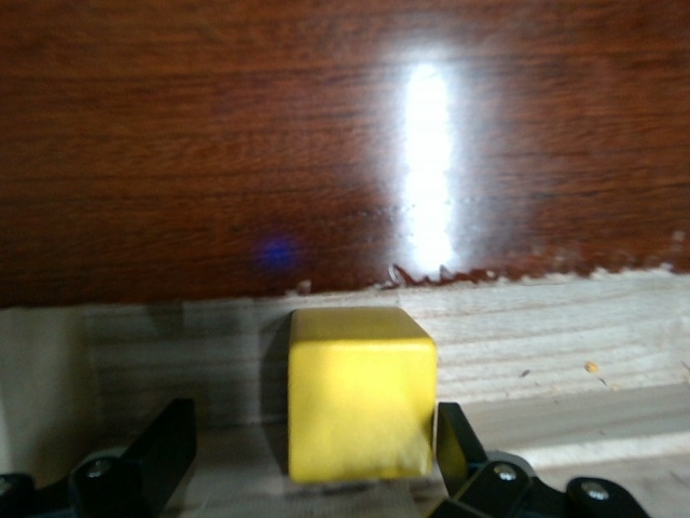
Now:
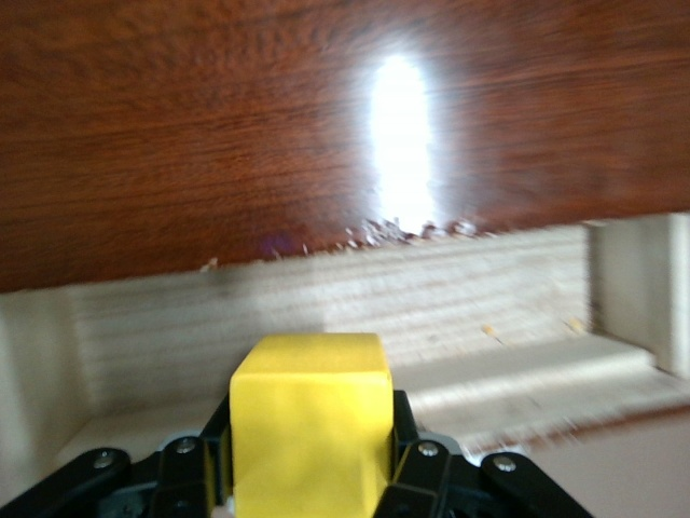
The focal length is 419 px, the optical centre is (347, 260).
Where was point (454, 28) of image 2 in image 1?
out of view
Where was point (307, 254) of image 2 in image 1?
moved
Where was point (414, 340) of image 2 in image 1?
[502, 374]
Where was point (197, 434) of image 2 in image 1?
on the gripper
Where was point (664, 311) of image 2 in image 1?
out of view
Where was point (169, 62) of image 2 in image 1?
out of view
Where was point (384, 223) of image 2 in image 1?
moved
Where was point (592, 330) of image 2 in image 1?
out of view
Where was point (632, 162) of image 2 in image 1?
out of view
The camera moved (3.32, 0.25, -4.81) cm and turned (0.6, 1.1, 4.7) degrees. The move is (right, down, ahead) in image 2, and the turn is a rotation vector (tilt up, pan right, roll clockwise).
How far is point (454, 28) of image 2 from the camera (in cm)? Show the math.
Match in image 1: out of view, so can't triangulate
Depth ≈ 14.9 cm
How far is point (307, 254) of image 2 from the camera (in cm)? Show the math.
Match in image 1: it moved, so can't triangulate
Depth ≈ 14.7 cm
